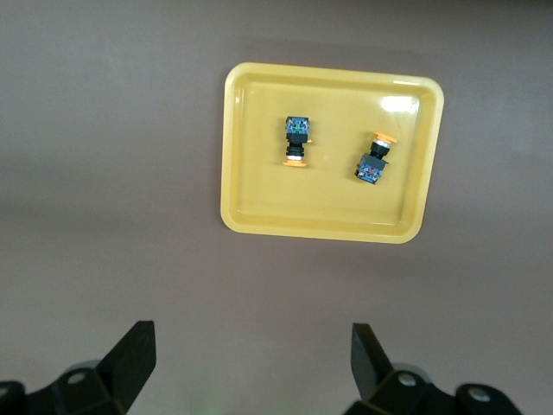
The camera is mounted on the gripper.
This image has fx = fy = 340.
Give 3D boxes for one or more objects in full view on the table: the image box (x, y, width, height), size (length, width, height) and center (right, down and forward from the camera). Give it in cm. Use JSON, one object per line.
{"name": "yellow plastic tray", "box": [220, 63, 223, 180], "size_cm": [33.3, 26.4, 2.6], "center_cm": [8.2, -8.0, 54.1]}

